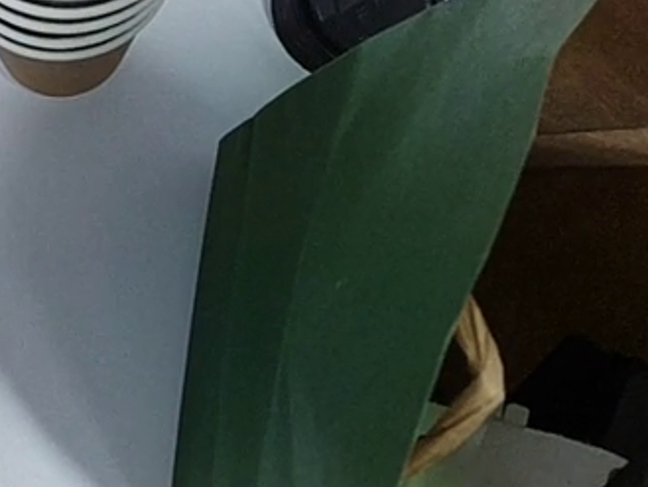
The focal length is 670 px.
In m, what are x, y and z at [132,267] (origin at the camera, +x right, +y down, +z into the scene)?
(-0.093, 0.012, 0.316)

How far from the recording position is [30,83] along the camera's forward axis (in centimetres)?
29.2

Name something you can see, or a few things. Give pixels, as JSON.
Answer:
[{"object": "green wall", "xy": [339, 302]}]

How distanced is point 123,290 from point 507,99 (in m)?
0.263

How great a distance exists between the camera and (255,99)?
34.8 cm

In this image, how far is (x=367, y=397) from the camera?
9.1cm

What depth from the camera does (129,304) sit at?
31.4 centimetres

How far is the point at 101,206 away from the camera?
1.031ft

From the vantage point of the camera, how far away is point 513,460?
0.152 m

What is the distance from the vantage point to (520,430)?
0.153 metres

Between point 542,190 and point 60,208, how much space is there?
219 millimetres

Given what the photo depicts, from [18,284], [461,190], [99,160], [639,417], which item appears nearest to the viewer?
[461,190]

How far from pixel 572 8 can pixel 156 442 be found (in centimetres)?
28.7

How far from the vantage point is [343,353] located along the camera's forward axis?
0.334 ft

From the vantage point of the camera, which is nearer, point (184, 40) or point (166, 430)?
point (166, 430)

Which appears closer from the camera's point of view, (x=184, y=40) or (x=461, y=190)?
(x=461, y=190)

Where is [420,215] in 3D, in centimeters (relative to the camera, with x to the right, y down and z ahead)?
(1.4, -0.4, 9.4)
